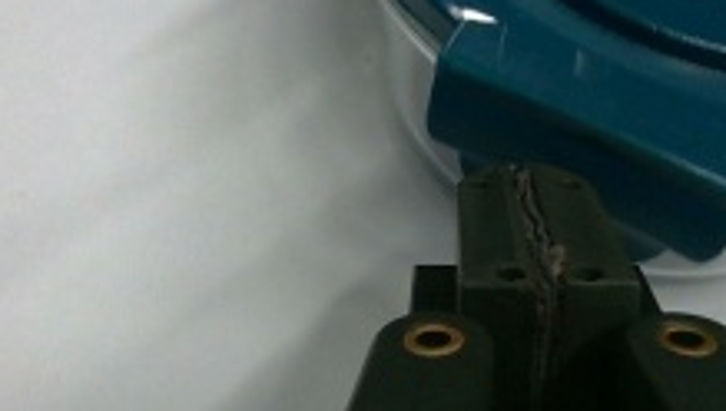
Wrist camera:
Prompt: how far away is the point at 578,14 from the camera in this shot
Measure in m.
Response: Depth: 0.101 m.

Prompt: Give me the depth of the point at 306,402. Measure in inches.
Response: The point at 306,402 sits about 5.7 in away.

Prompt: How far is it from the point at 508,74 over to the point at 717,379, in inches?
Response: Around 1.7 in, point to point.

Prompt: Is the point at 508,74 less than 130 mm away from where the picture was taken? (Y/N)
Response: Y

